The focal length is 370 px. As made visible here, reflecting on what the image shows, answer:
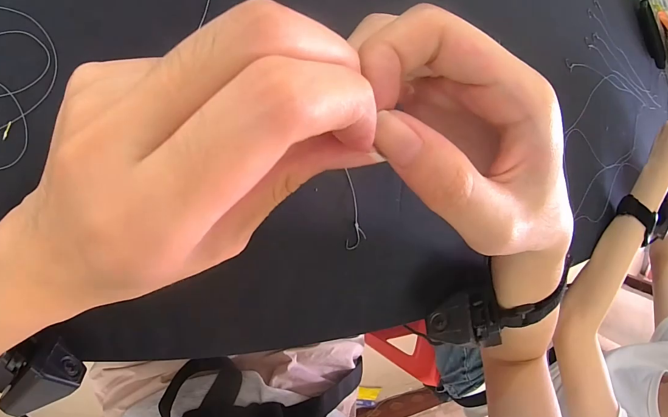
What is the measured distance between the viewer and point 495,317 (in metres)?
0.221

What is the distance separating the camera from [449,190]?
0.329ft

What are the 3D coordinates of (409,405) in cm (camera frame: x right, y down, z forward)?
(33.4, 75.0, 127.9)

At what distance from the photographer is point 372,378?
123.7 cm

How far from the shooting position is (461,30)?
9.6cm

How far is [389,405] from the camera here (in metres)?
1.280

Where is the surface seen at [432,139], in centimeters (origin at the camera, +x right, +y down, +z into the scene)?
(2.8, -1.9, 10.1)

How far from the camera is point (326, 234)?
8.52 inches

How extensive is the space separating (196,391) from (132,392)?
80 mm

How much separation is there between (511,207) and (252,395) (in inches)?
14.03

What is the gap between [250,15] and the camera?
0.204 feet

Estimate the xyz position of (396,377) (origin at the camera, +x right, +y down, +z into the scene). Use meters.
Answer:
(0.270, 0.636, 1.312)

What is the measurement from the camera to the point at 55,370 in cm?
13.4

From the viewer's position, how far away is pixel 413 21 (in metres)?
0.097

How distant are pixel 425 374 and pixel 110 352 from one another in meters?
0.728
